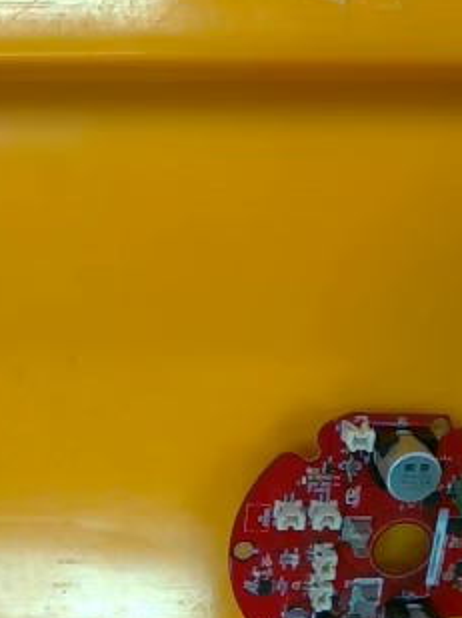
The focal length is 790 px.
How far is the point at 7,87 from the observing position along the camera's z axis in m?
0.213

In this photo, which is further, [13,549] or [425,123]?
[13,549]

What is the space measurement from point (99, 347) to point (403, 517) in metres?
0.105

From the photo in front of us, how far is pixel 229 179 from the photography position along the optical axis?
0.217 meters

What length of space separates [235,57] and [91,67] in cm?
2.9

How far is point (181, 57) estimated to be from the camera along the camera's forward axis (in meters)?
0.151

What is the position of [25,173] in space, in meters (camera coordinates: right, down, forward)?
(-0.056, -0.037, 0.220)

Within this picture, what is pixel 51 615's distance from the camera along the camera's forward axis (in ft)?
0.862

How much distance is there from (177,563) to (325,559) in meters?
0.052

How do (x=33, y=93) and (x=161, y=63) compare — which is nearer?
(x=161, y=63)

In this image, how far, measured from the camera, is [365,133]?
8.32 inches

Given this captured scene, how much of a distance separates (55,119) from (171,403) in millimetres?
87

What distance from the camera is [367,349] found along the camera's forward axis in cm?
22.9

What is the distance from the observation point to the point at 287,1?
14.5 cm

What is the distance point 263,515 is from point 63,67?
13.6 cm

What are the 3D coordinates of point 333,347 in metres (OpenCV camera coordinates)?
(0.030, 0.011, 0.230)

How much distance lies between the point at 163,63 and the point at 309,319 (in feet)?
0.318

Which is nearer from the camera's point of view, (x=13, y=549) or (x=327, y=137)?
(x=327, y=137)

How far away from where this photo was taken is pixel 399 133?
8.30 inches

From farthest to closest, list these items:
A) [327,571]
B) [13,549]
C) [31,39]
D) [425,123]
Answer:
[13,549], [327,571], [425,123], [31,39]

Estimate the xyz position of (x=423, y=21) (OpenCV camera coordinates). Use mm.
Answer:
(35, -53, 144)

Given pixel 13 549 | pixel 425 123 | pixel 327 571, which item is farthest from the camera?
pixel 13 549

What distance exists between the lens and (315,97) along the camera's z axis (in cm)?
20.9
